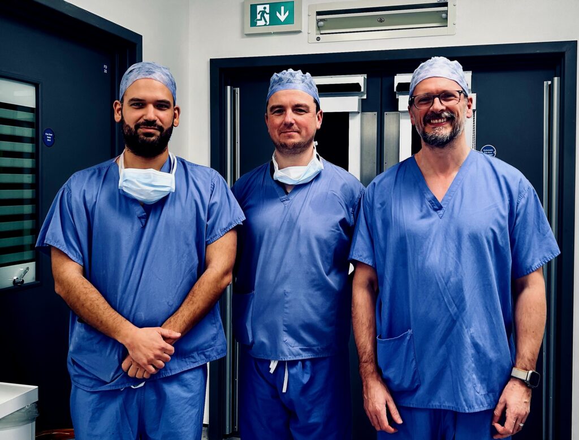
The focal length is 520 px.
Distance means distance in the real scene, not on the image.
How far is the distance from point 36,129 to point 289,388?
114cm

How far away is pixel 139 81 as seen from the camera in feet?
4.47

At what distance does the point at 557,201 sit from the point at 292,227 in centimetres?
126

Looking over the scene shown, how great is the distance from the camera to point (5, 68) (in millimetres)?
1552

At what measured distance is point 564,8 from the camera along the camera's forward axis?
6.68 ft

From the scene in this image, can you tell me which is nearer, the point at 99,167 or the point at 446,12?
the point at 99,167

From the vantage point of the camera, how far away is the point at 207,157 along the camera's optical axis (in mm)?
2391

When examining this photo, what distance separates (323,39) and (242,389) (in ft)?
4.90

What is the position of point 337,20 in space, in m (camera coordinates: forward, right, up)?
(2.23, 0.21, 0.86)

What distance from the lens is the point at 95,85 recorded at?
194 cm

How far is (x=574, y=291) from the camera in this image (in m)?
2.08

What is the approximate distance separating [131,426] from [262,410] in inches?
14.3

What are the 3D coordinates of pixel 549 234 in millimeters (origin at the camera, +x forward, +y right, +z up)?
(1233, 620, -34)

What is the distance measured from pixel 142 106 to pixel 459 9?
1429 millimetres

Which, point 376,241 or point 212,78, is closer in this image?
point 376,241

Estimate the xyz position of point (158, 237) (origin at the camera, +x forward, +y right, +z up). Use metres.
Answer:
(1.31, -0.33, -0.05)

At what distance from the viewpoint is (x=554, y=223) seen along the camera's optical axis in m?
2.10

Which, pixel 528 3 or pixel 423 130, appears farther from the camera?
pixel 528 3

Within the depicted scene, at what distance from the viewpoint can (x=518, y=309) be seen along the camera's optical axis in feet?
4.10

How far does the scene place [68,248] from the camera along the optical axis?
4.20 ft

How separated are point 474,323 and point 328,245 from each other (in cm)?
45
